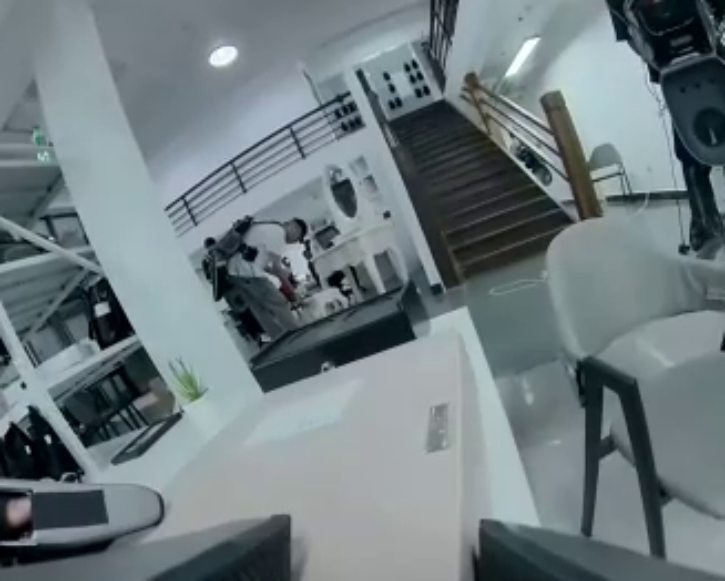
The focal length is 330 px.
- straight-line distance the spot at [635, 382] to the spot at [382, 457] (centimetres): 46.9
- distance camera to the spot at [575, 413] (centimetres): 121.6
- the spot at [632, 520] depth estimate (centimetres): 65.6
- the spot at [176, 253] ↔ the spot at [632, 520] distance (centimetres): 190.7
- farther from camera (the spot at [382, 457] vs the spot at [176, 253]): spot at [176, 253]
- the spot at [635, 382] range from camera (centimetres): 38.2
